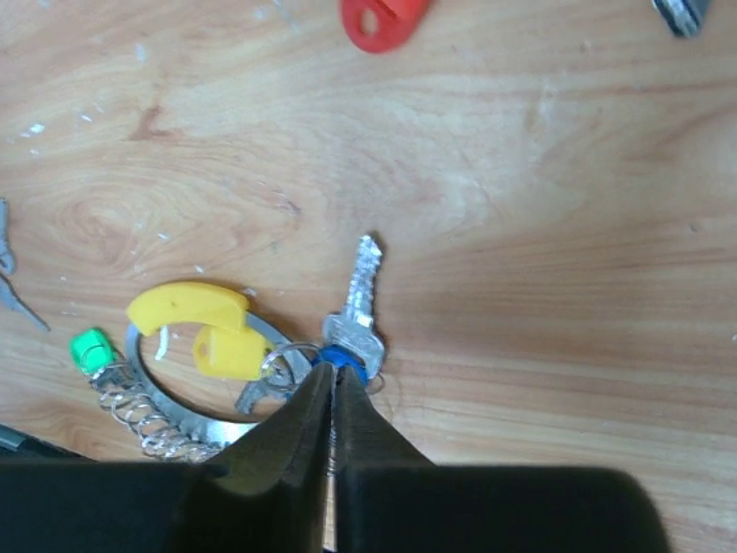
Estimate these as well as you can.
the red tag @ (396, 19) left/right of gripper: right
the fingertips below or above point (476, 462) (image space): above
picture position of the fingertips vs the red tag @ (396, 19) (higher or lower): lower
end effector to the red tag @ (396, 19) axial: 2.1 inches
